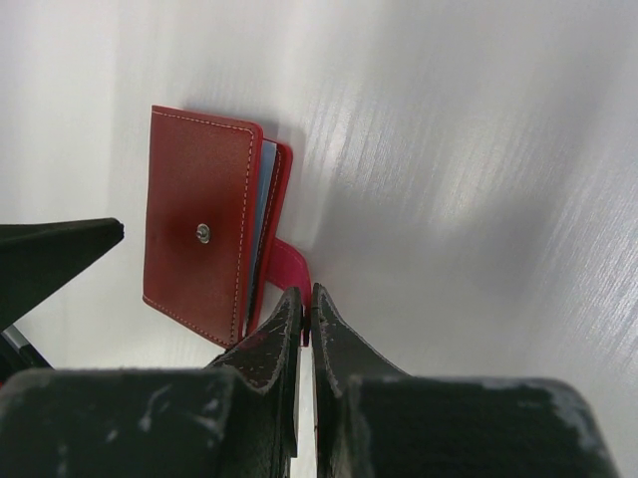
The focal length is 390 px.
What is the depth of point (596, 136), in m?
0.108
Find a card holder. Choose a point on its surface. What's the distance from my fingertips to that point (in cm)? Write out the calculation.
Where the fingertips would meet: at (309, 295), depth ≈ 14.9 cm
Card holder: at (204, 156), depth ≈ 16.6 cm
Ahead = object depth − fingertip depth = 16.6 − 14.9 = 1.7 cm
Right of the fingertips ≈ -4.5 cm
Down from the fingertips ≈ -5.6 cm
Distance = √(ahead² + right² + down²) = √(1.7² + (-4.5)² + (-5.6)²) = 7.4 cm
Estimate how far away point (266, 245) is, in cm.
16.9
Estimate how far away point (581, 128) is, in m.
0.109
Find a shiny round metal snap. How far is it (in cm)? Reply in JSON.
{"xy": [202, 233], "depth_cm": 17.4}
